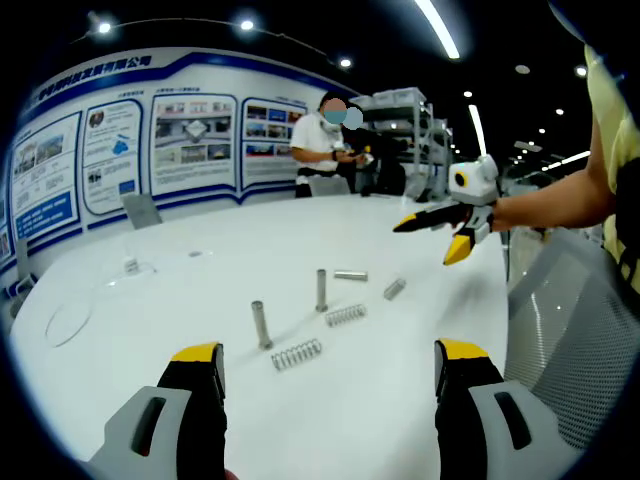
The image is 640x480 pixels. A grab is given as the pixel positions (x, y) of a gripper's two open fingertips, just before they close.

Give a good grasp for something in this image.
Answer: [[383, 283], [406, 294]]

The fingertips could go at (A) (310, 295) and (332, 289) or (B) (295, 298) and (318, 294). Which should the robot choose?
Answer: A

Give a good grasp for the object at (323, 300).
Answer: [[300, 297], [341, 287]]

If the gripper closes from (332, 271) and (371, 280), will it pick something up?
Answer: Yes

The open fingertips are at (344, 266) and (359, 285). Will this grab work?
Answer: No

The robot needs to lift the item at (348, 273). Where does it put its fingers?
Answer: [[328, 270], [375, 282]]

